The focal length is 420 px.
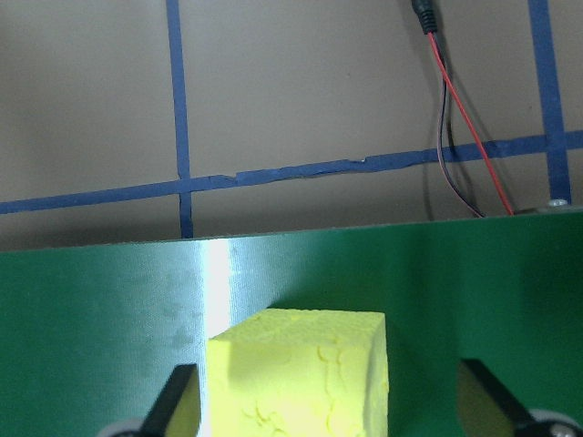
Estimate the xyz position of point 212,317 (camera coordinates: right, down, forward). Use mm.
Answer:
(-43, 53, 222)

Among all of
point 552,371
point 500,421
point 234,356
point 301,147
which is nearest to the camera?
point 500,421

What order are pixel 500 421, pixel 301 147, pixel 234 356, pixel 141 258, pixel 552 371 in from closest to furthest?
pixel 500 421, pixel 234 356, pixel 552 371, pixel 141 258, pixel 301 147

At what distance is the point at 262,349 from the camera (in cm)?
14.6

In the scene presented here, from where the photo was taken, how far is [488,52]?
0.244 m

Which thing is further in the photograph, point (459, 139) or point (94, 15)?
point (94, 15)

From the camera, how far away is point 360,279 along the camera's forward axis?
7.87 inches

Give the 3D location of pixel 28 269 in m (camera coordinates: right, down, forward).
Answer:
(-0.166, 0.032, 0.261)

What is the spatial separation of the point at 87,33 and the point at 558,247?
1.168 ft

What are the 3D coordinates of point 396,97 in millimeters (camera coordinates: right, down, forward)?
(63, -74, 260)

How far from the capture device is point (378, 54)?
26.4cm

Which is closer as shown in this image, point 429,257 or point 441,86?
point 429,257

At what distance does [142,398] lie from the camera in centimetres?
23.5

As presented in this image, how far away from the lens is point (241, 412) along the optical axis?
0.483ft

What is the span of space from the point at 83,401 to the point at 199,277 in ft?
0.356

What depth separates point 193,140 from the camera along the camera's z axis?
0.998 ft

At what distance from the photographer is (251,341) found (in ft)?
0.488

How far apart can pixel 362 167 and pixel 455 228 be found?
0.302 feet

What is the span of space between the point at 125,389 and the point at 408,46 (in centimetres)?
26.2

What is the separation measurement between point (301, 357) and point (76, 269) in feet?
0.563

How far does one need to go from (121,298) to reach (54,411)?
86 millimetres

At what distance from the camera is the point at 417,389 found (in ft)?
0.628

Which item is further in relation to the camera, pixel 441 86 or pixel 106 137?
pixel 106 137
